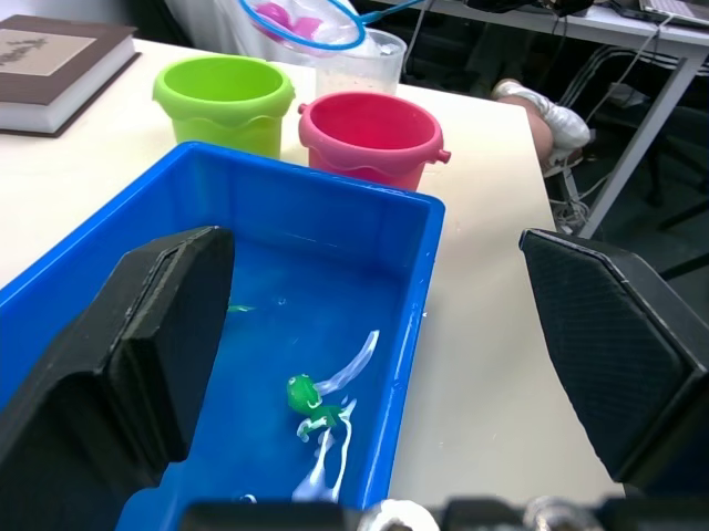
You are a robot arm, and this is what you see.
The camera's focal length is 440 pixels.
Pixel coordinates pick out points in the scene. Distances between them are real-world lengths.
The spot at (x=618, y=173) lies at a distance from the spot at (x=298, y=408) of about 1407 mm.
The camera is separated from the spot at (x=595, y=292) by 71 mm.
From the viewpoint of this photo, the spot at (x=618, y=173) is 1297 mm away.
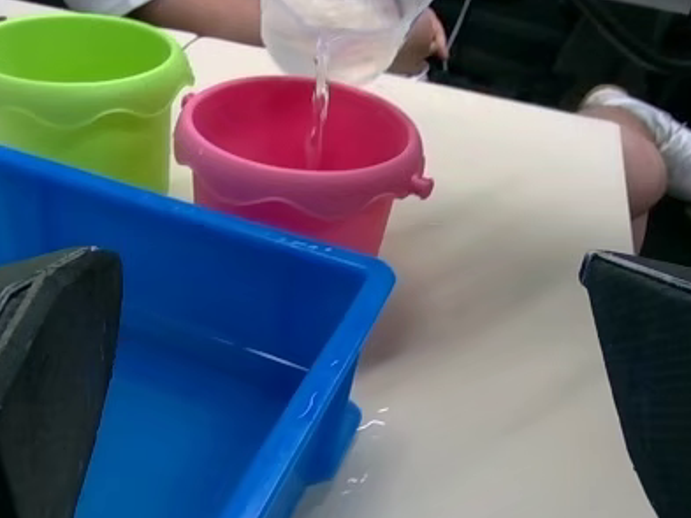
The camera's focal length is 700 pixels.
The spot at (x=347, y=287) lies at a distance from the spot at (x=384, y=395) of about 75 mm.
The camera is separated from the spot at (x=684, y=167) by 998 mm.
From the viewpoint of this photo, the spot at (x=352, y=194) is 276 mm away.
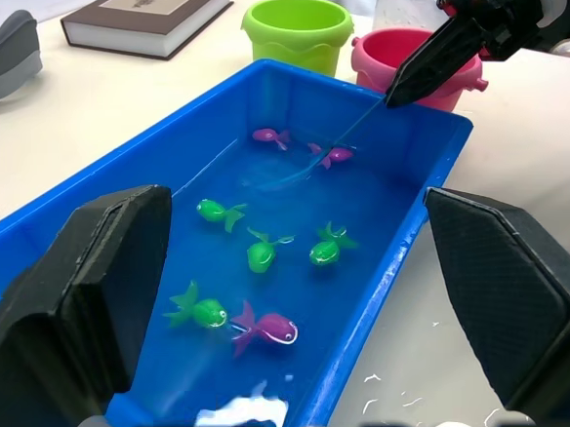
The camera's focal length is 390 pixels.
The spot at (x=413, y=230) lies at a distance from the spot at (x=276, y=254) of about 97 mm.
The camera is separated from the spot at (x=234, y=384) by 198 mm.
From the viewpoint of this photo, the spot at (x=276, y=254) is 262 mm away.
